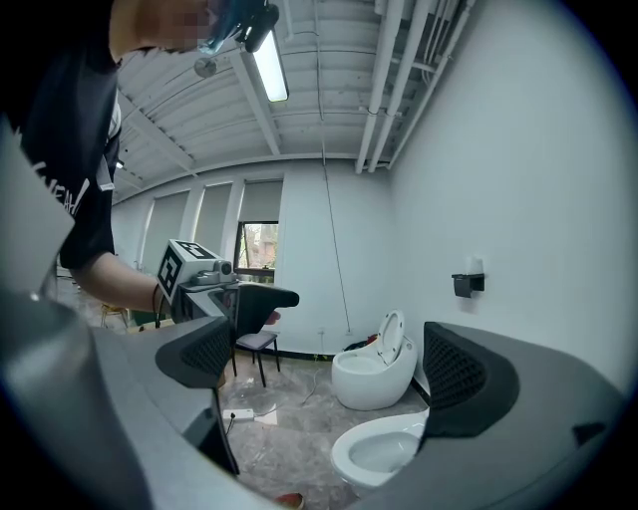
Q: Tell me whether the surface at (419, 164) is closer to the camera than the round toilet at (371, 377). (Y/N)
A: N
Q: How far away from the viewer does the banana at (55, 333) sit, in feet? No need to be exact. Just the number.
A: Not in view
